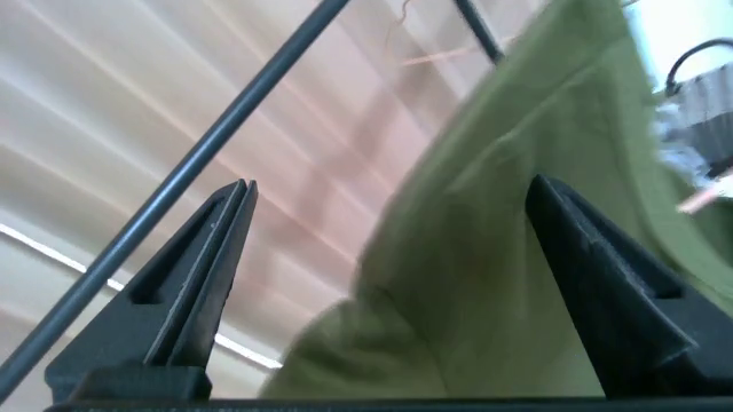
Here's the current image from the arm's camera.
**Which is the more faraway one, the spot at (288, 197) or the spot at (63, 276)?**
The spot at (288, 197)

**Tell me the distance from the camera to the spot at (24, 321). Give it in centimetres.**
55.9 centimeters

**Between the spot at (168, 149) and the spot at (322, 279), which is at greater depth?**
The spot at (322, 279)

**How long would a straight line from the spot at (168, 149) to the spot at (288, 197) be, in centimetres?**
22.4 centimeters

**Can you tell how far the spot at (399, 117) is from the camera, in centimetres?**
82.4 centimeters

**Work out how far the spot at (337, 79) is from the camera's viewpoint. Give it in centimetres.**
73.7 centimeters

**How far do you reckon the spot at (322, 279) is from the spot at (399, 117), in centimetres?**
39.2 centimeters

